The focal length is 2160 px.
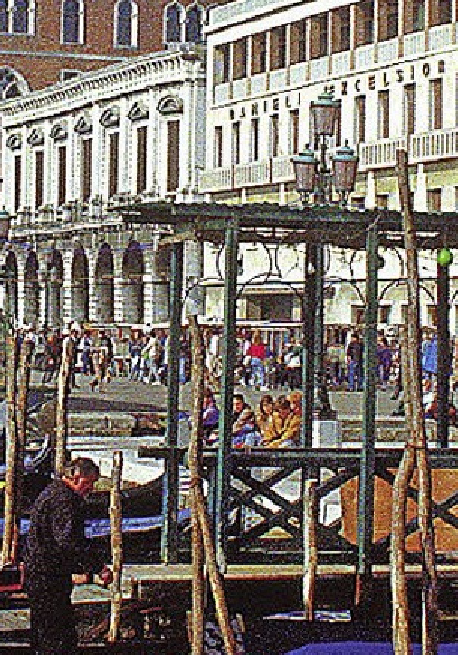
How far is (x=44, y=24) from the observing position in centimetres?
6733

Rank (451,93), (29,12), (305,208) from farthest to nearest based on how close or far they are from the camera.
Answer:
(29,12)
(451,93)
(305,208)

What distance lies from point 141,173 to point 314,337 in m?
40.2

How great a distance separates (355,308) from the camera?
139ft

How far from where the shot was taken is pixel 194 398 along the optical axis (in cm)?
1267

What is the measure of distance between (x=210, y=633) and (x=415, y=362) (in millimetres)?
3468

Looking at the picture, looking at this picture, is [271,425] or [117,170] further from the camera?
[117,170]

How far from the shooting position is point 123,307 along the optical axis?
55.1 metres

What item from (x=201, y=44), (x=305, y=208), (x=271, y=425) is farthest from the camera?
(x=201, y=44)

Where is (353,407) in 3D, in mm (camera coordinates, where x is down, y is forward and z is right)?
(1117, 30126, 1735)

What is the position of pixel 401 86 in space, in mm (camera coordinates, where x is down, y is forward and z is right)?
(-4657, 41618, 3338)

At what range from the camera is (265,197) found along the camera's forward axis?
46.5 metres

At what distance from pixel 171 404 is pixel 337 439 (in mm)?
3591

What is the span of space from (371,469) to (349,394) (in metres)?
22.7

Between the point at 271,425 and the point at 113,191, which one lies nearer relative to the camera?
the point at 271,425

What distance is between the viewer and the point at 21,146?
209ft

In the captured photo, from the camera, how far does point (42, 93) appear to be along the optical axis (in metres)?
61.7

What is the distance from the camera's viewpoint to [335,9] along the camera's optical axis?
4488 cm

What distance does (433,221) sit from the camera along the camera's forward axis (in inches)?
523

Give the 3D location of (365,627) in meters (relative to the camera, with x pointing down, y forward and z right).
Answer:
(1.75, 12.70, 0.80)

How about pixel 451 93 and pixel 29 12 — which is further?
pixel 29 12

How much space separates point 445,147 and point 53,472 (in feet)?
74.1

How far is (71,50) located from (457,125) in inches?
1195
